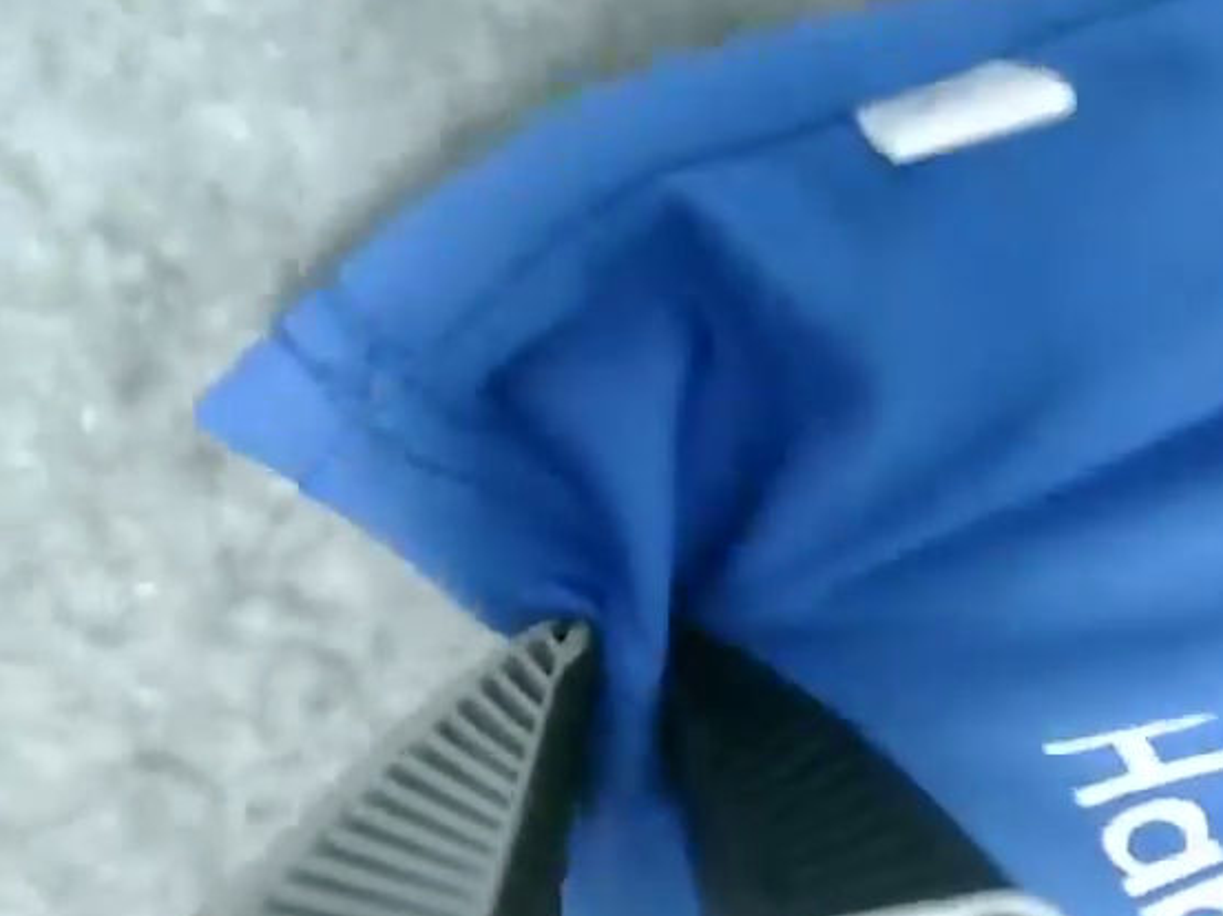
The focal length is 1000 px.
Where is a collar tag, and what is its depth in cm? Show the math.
Position in the image: (965, 109)
Edge pixels: (865, 137), (1065, 80)
Size in the image = sqrt((1065 - 865)**2 + (137 - 80)**2) = 208 px
True size ~ 2.3 cm
Depth = focal length * true size / size in the image = 1000 * 2.3 / 208 = 11.1 cm
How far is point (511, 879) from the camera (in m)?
0.089
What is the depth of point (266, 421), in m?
0.125
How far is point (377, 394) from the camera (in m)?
0.122
